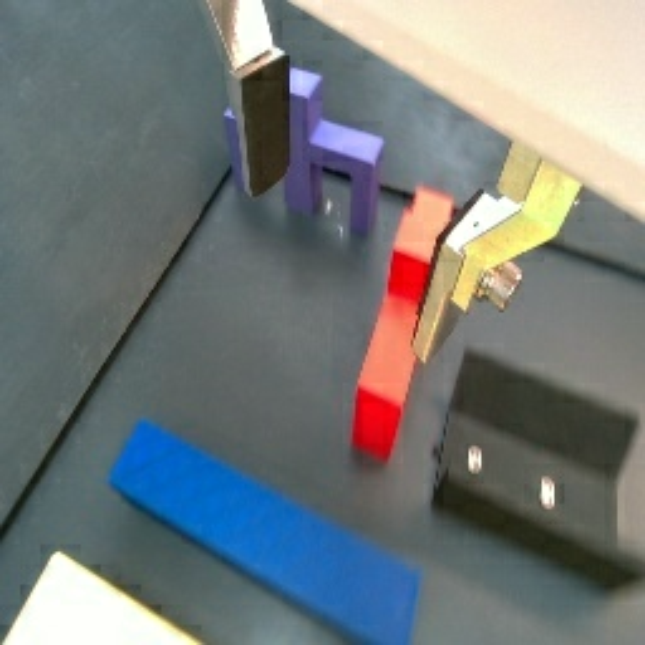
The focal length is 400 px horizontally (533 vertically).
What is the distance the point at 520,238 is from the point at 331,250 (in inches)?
11.62

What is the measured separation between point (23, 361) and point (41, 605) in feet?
0.47

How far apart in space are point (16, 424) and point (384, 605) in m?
0.27

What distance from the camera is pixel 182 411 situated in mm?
318

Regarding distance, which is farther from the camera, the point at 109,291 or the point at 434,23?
the point at 109,291

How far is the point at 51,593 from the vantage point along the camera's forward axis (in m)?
0.21

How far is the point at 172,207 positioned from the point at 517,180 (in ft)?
1.16

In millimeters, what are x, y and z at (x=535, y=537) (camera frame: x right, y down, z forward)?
(139, 101, 247)

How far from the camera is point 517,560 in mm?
264

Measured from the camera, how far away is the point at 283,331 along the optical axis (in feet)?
1.15

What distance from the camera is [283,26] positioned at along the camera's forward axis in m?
0.43

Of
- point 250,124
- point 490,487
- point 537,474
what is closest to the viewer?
point 250,124

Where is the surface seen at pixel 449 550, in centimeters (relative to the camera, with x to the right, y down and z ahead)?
(9.2, 11.5, 26.8)

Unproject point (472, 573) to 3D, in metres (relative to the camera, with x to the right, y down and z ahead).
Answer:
(0.105, 0.124, 0.261)

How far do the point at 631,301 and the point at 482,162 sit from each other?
0.17m

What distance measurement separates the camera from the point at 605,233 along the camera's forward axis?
1.240 ft

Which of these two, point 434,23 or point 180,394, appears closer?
point 434,23

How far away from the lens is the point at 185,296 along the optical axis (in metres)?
0.37

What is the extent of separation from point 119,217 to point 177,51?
0.519 feet

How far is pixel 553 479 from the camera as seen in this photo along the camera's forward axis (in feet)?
0.92

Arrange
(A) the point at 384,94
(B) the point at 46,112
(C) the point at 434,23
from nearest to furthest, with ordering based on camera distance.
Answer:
(C) the point at 434,23 → (B) the point at 46,112 → (A) the point at 384,94

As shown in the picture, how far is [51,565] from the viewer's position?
0.711 feet

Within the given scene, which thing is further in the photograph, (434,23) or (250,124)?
(250,124)
